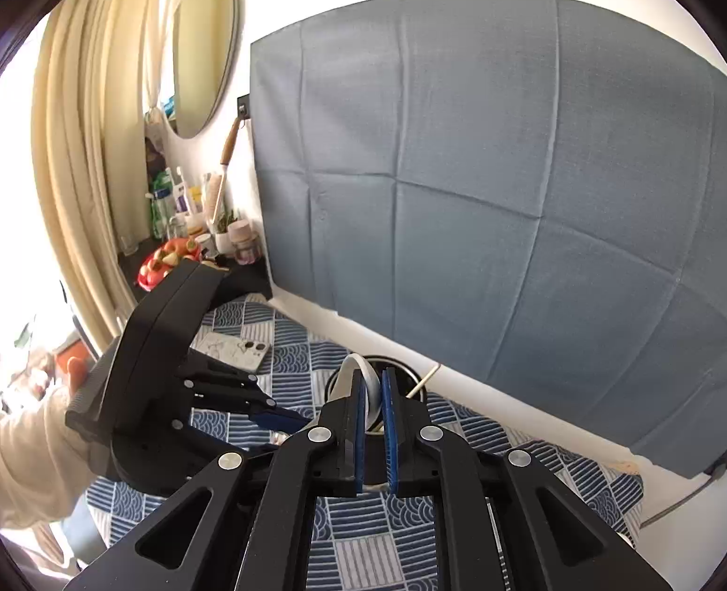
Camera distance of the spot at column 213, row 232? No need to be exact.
73 centimetres
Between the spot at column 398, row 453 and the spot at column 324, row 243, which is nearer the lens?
The spot at column 398, row 453
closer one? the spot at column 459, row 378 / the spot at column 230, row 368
The spot at column 230, row 368
